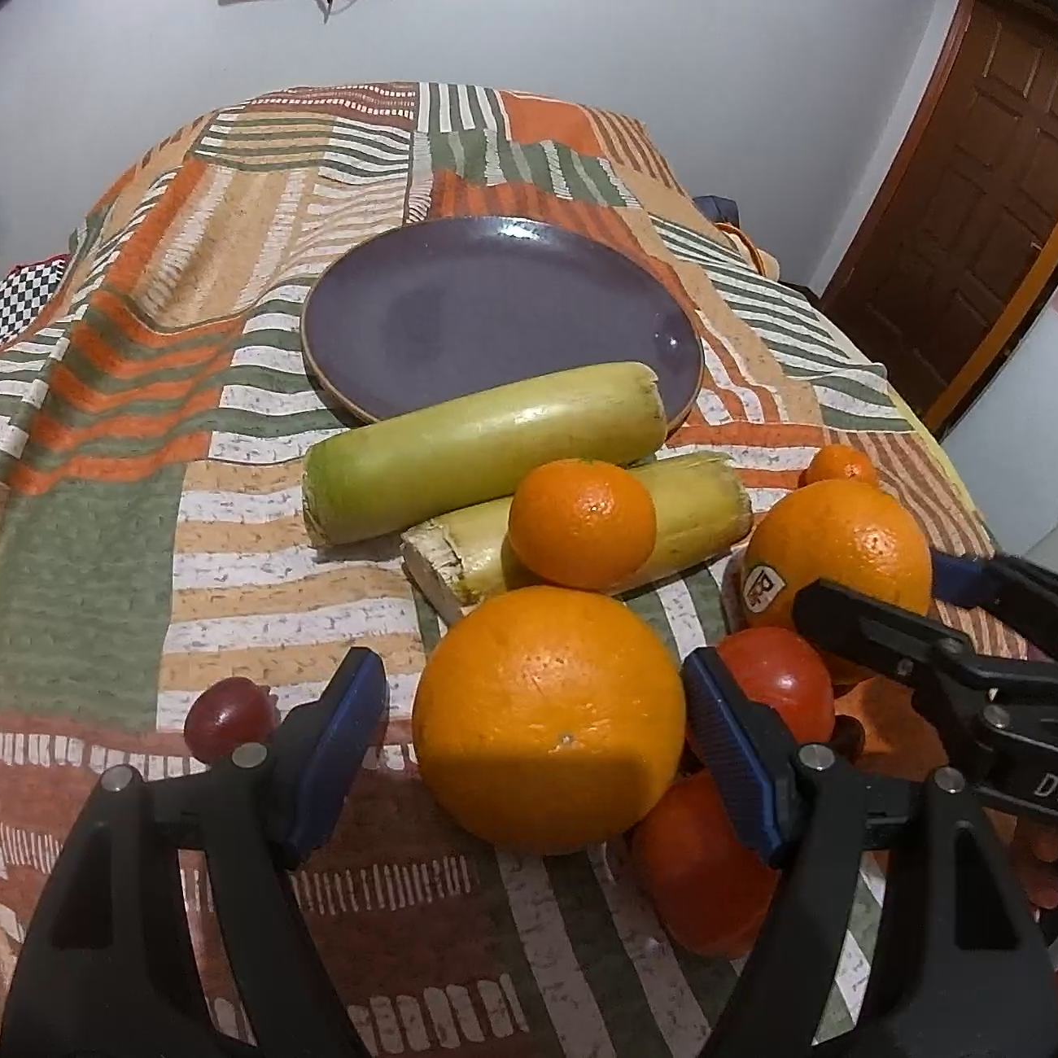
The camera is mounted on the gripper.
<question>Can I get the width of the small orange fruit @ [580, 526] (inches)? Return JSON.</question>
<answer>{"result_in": 1.3}</answer>
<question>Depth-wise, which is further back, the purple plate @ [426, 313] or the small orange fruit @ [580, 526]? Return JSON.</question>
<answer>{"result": "purple plate"}</answer>
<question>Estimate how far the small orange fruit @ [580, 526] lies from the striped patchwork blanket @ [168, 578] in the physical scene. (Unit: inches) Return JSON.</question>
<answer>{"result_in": 5.2}</answer>
